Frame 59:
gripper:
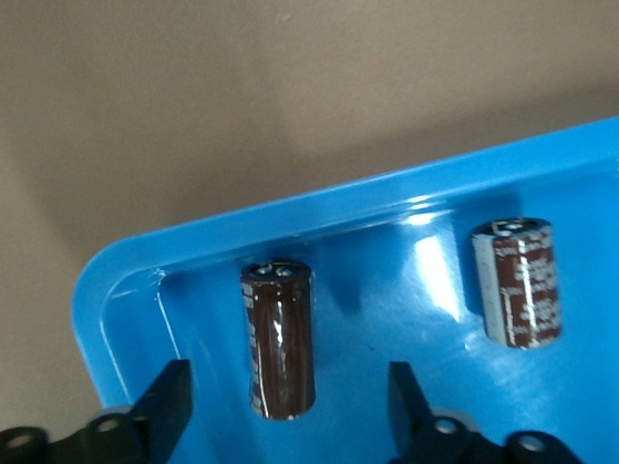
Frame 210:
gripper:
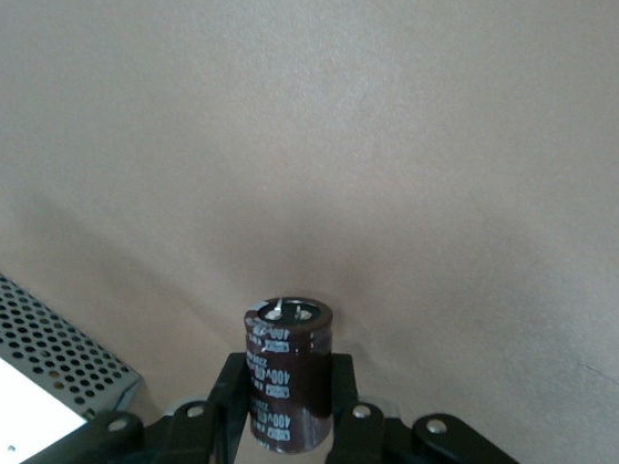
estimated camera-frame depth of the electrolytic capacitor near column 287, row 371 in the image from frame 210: 13.7 centimeters
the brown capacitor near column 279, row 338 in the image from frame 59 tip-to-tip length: 6.5 centimeters
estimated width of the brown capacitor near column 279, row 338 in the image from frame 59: 2.5 centimeters
